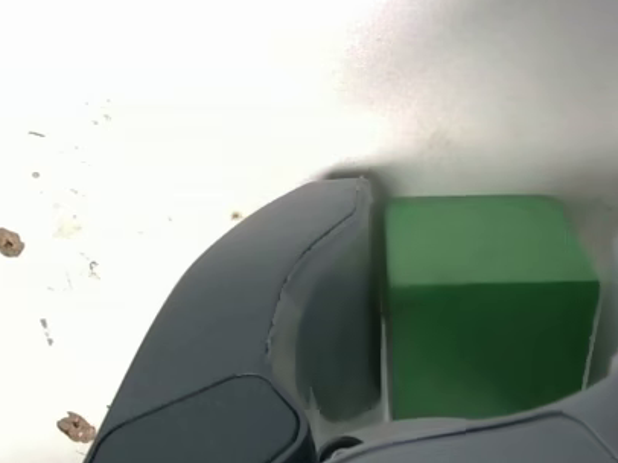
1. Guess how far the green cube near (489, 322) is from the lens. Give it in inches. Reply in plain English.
The green cube near (489, 322) appears at a camera distance of 4.3 in.
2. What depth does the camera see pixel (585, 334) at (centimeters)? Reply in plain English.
Pixel (585, 334) appears at a camera distance of 10.9 cm.
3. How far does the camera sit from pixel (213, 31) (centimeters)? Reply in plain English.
The distance from the camera to pixel (213, 31) is 13.0 cm.
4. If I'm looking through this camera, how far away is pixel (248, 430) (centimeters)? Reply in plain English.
Pixel (248, 430) lies at roughly 7.1 cm from the camera.
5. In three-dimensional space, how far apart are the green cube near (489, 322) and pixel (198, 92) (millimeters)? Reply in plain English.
The direct distance between the green cube near (489, 322) and pixel (198, 92) works out to 81 mm.
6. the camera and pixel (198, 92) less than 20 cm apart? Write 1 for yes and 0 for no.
1
